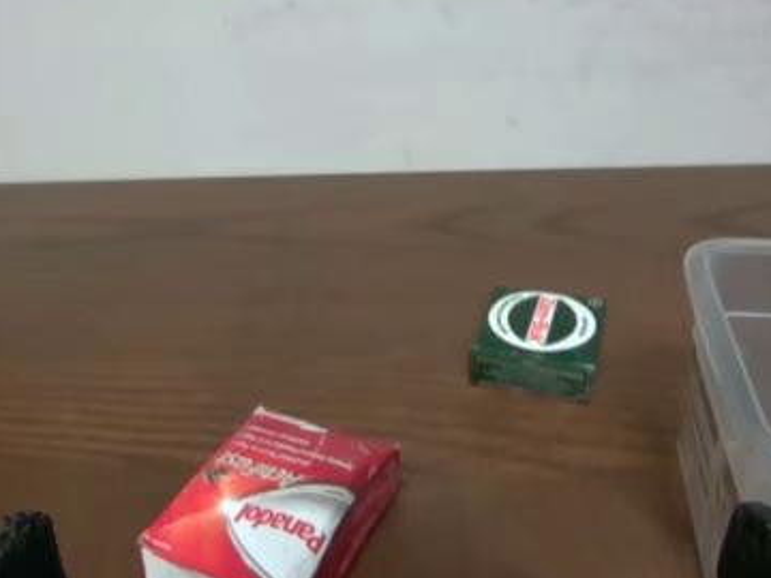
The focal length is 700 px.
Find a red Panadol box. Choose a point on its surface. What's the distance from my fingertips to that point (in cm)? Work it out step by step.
Where the fingertips would meet: pixel (367, 543), depth: about 9.5 cm
Red Panadol box: pixel (273, 549), depth: about 25.0 cm
Forward = object depth - fingertip depth = 25.0 - 9.5 = 15.5 cm
Right of the fingertips: about -3.5 cm
Down from the fingertips: about 5.7 cm
Straight-line distance = sqrt(forward^2 + right^2 + down^2) = sqrt(15.5^2 + (-3.5)^2 + 5.7^2) = 16.9 cm
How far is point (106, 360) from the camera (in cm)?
41.9
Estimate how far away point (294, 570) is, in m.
0.243
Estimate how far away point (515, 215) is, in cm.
53.6
